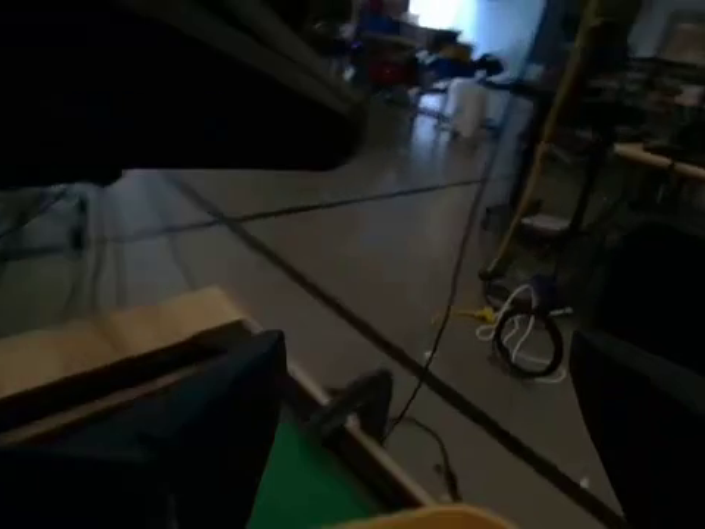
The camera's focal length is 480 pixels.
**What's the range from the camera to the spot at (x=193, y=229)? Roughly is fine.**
2.6 meters

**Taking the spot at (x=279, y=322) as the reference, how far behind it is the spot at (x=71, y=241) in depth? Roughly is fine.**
0.4 meters

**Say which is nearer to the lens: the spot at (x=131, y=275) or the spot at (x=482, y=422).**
the spot at (x=482, y=422)

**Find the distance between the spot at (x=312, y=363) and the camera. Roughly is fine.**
1.8 meters

